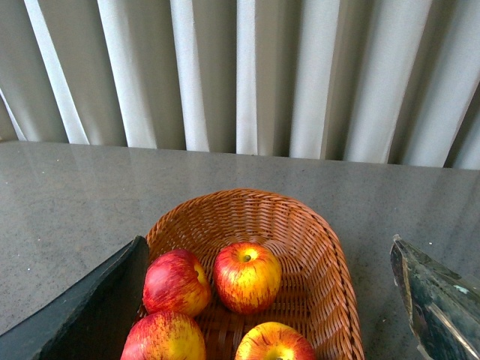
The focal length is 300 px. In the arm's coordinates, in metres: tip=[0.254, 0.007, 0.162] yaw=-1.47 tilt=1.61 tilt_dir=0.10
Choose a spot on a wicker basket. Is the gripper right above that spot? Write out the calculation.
Wicker basket: pixel (316, 303)
Going straight down, the gripper lands: below the image
Gap right in the image ≈ 0.079 m
Gap up in the image ≈ 0.144 m
Image right, in the arm's axes = (cos(yaw), sin(yaw)) = (cos(-1.47), sin(-1.47)) = (0.101, -0.995)
Image up, in the arm's axes = (-sin(yaw), cos(yaw)) = (0.995, 0.101)
Move = gap right × image right + gap up × image up = 0.079 × (0.101, -0.995) + 0.144 × (0.995, 0.101) = (0.151, -0.064) m
Goal = tip + move = (0.254, 0.007) + (0.151, -0.064) = (0.405, -0.057) m
Length of the move = √(0.151² + (-0.064)²) = 0.164 m
Lined up (within 0.02 m)? 0.164 ≥ 0.02, so no
